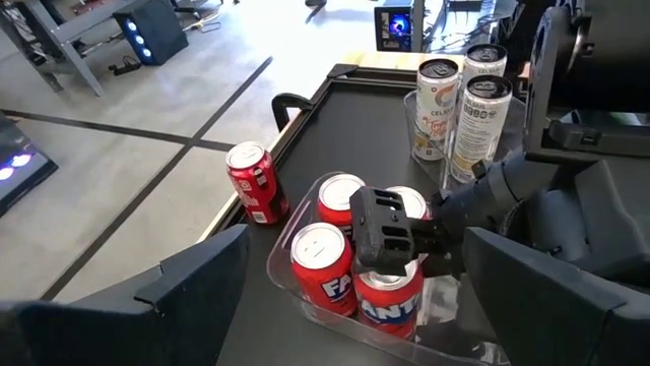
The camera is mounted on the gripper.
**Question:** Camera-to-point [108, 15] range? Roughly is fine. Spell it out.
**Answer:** Two hundred fifty-five centimetres

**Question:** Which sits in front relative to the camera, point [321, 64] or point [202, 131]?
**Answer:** Point [202, 131]

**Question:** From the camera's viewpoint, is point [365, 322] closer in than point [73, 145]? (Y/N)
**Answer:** Y

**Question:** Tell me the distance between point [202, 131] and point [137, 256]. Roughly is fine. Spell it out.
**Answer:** Ninety-one centimetres

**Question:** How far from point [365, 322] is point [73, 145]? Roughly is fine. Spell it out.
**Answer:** Two hundred sixty-four centimetres

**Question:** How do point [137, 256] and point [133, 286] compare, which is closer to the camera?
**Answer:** Point [133, 286]

